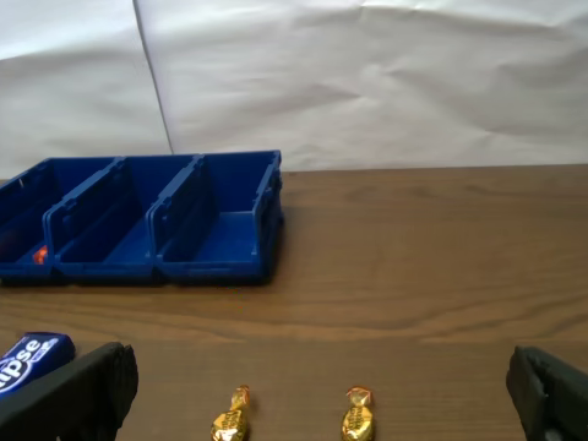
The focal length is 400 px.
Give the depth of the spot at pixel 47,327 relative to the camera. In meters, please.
0.371 m
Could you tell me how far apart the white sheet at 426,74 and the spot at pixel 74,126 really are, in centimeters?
51.3 cm
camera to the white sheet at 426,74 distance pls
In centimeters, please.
51.4 cm
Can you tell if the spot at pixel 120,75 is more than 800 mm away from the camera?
no
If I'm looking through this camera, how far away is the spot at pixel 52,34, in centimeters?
55.4 cm
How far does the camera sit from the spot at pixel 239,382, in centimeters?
29.6 cm
